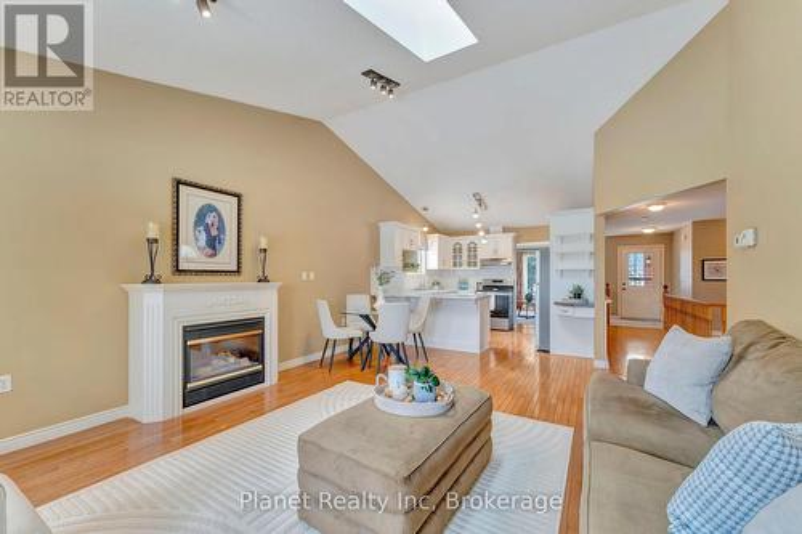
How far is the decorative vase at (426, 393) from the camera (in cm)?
189.5
